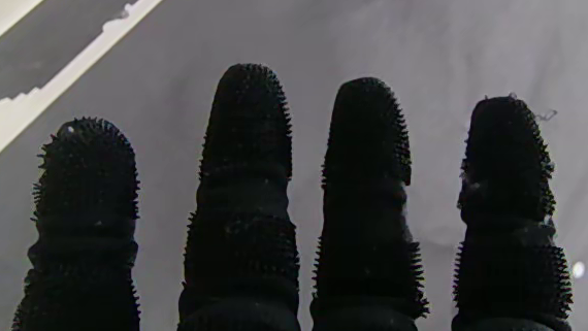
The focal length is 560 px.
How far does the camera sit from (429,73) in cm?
60.1

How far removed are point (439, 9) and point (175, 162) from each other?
1.054 feet

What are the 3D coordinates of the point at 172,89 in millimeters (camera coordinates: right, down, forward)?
(-103, -67, 497)

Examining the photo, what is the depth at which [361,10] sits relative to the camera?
0.56 metres

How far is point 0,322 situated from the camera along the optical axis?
47.2 cm

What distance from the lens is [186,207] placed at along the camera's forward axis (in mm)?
516

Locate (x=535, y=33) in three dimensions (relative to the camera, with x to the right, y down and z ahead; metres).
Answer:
(0.296, -0.160, 0.649)

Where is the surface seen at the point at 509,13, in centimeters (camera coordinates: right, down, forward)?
(25.5, -17.8, 62.9)

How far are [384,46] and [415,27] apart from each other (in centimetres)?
4.5

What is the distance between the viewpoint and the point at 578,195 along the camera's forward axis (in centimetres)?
71.3

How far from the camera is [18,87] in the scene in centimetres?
44.7

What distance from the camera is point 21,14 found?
439 mm

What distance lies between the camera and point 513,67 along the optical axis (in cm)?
64.4

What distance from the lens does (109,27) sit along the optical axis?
1.532 ft
